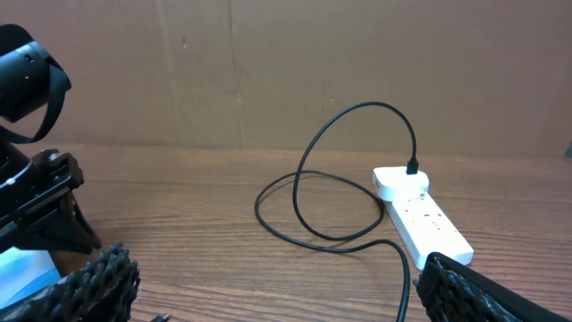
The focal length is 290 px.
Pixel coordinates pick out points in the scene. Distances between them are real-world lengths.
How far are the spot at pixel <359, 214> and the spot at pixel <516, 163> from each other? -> 36.1 cm
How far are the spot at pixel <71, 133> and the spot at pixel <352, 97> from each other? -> 66.1 cm
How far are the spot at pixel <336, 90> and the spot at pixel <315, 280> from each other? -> 37.2 cm
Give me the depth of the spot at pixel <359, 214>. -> 41.6 cm
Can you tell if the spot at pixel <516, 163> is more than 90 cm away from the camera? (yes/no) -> no
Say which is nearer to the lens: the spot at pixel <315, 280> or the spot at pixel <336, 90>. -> the spot at pixel <315, 280>
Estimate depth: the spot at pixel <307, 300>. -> 29.2 cm
